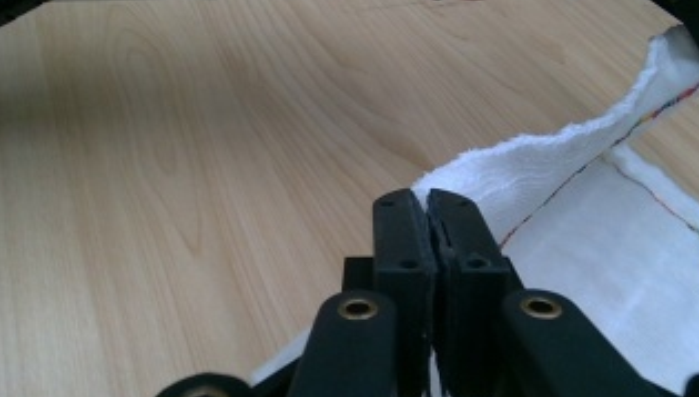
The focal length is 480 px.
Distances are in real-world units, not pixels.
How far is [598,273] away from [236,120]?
0.206m

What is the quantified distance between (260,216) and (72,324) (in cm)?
8.6

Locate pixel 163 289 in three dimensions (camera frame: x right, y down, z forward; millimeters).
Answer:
(-76, 37, 202)

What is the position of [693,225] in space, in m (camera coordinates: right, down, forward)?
(0.200, 0.016, 0.266)

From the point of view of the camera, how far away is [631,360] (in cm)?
20.7

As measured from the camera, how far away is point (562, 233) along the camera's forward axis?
24.7 centimetres

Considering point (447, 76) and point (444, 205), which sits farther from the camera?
point (447, 76)

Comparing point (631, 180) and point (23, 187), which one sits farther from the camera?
point (631, 180)

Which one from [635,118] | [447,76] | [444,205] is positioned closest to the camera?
[444,205]

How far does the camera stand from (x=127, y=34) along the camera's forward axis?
0.998ft

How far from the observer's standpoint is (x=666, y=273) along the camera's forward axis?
9.45 inches

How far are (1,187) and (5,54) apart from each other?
0.326 ft

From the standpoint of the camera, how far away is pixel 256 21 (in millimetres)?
333

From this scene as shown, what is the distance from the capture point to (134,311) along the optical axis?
0.195 meters

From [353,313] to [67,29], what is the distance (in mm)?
308

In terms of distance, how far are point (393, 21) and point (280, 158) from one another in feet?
0.549

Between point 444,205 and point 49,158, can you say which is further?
point 49,158

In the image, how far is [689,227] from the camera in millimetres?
264

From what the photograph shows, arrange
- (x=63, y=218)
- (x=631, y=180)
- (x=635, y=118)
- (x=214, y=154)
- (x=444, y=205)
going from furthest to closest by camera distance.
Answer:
(x=631, y=180) > (x=214, y=154) > (x=63, y=218) > (x=635, y=118) > (x=444, y=205)

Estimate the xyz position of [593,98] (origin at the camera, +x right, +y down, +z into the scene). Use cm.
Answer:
(17.5, -7.2, 33.3)

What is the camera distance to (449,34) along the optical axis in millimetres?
358

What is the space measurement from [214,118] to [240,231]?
3.04 inches

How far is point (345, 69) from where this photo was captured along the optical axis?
12.25 inches
